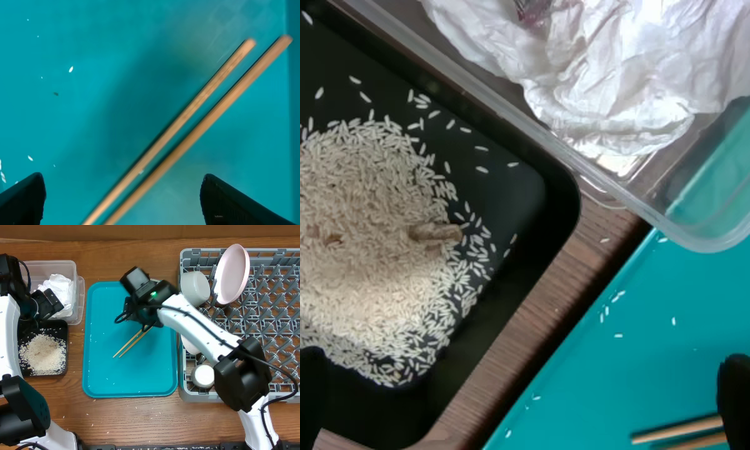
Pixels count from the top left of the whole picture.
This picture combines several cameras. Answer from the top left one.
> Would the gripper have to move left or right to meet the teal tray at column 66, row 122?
left
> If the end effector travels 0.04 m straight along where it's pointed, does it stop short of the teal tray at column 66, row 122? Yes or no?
Yes.
